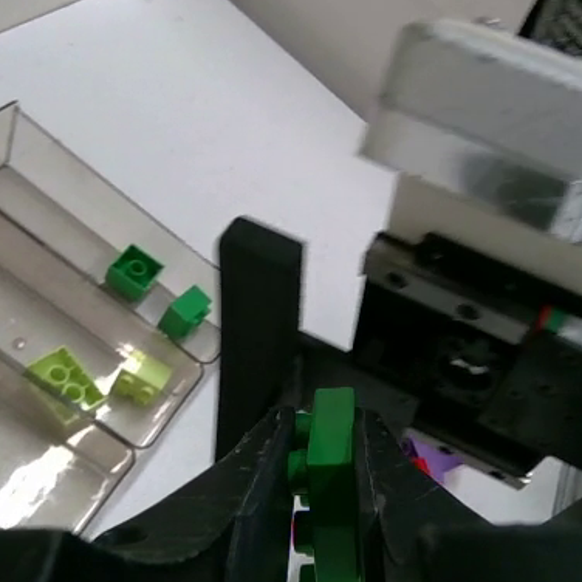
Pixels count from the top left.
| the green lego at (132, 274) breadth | 1.3 in |
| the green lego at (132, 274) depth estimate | 18.5 in |
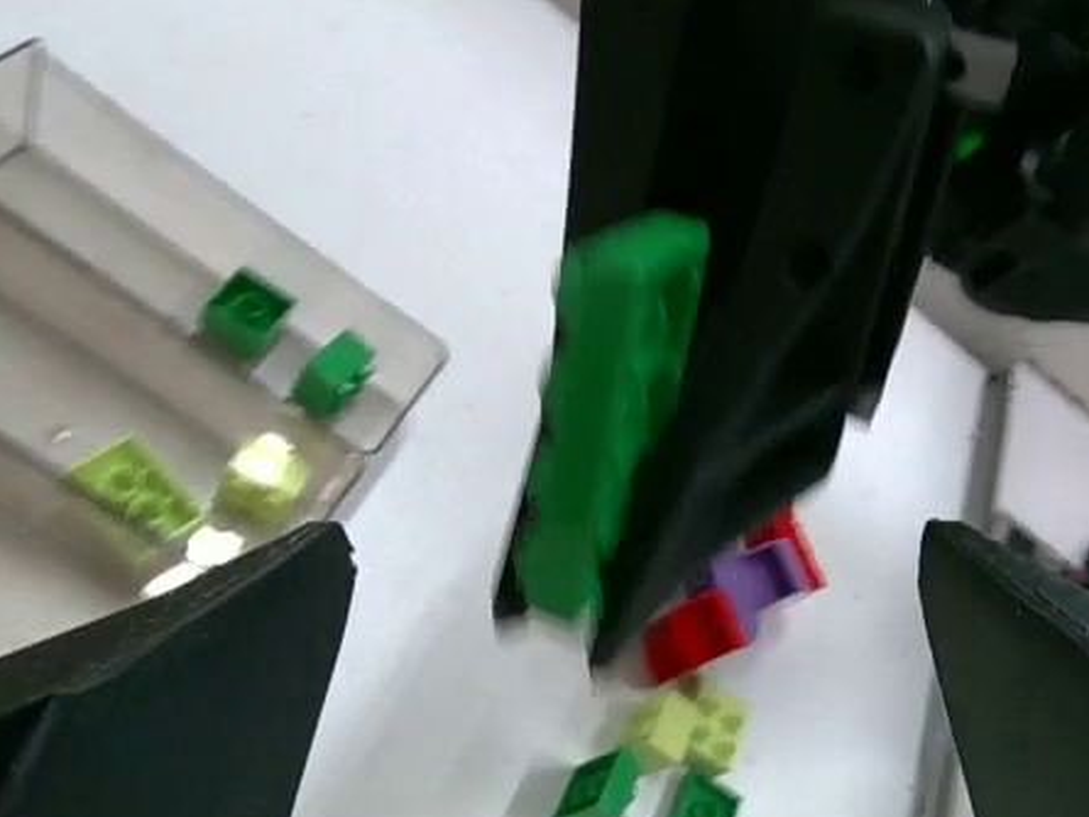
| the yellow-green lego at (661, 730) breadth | 1.3 in |
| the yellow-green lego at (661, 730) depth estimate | 18.5 in |
